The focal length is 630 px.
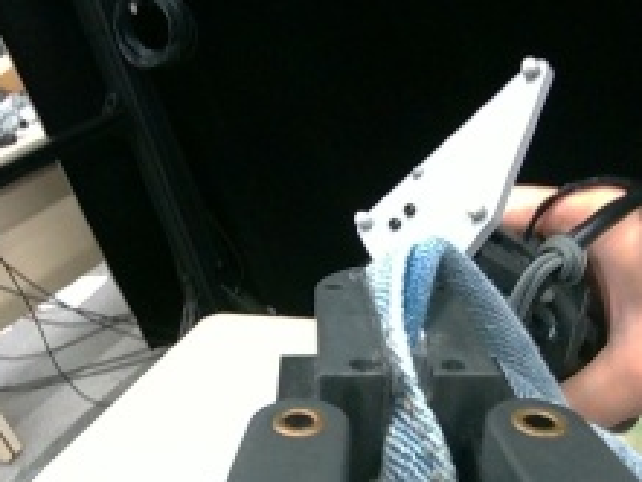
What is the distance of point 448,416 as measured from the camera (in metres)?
0.081

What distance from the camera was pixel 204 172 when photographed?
1493mm

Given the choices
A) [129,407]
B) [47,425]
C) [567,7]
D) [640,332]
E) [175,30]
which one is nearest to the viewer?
[640,332]

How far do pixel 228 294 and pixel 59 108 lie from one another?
0.580 metres

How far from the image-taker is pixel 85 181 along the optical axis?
1434mm

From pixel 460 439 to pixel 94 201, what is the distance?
1483 mm

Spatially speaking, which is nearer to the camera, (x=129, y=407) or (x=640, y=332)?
(x=640, y=332)

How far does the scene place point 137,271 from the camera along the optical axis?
156.8 centimetres

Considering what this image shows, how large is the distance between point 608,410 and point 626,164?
1035 millimetres

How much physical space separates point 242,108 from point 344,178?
0.265 meters

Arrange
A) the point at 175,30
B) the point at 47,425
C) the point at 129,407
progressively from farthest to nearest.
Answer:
the point at 47,425 → the point at 175,30 → the point at 129,407

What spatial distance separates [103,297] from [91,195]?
106.0 cm

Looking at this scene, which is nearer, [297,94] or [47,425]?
[297,94]

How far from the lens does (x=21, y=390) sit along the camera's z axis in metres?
1.958

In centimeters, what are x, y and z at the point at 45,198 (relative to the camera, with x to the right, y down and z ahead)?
(-75.8, -11.4, 174.8)

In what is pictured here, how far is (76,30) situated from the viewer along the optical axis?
1.355 meters

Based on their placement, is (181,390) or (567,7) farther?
(567,7)

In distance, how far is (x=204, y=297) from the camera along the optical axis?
1.581 metres

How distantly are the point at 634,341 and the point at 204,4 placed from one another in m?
1.245

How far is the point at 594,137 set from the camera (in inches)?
44.61

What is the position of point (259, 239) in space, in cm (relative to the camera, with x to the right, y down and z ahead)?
(-14.6, -0.2, 152.6)

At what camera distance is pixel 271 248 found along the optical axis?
5.005 feet

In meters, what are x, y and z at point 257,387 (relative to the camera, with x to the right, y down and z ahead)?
(-0.062, 0.143, 0.606)
